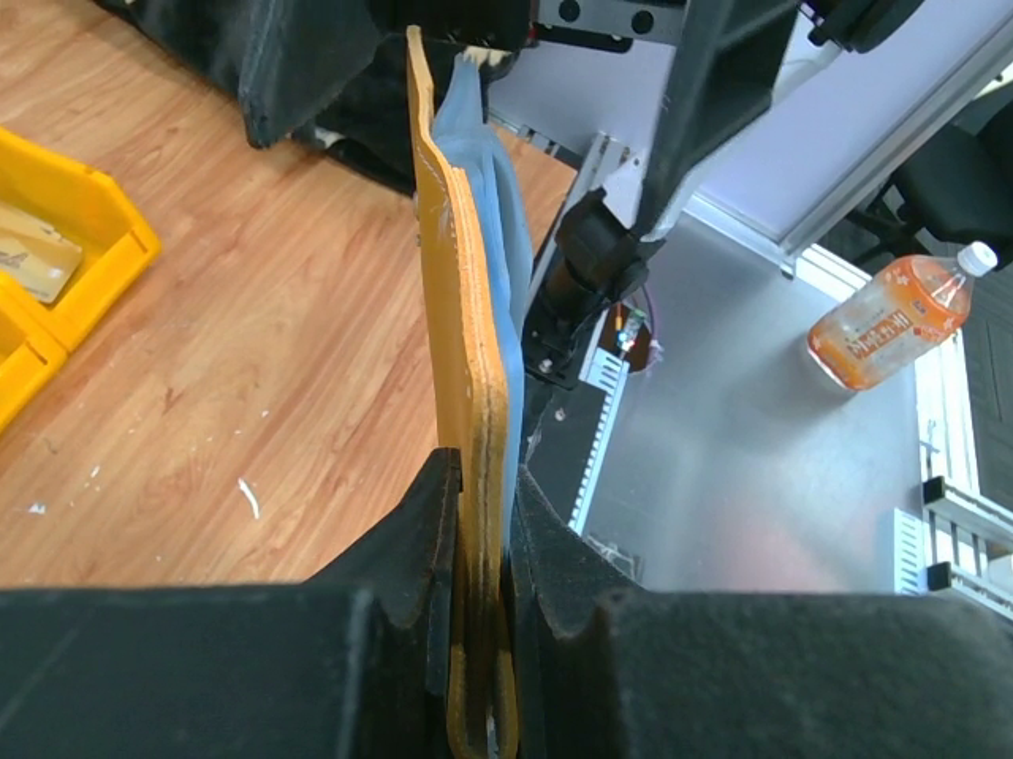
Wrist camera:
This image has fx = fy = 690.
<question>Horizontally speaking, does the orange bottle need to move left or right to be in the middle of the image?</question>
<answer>left</answer>
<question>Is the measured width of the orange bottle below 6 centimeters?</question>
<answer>no</answer>
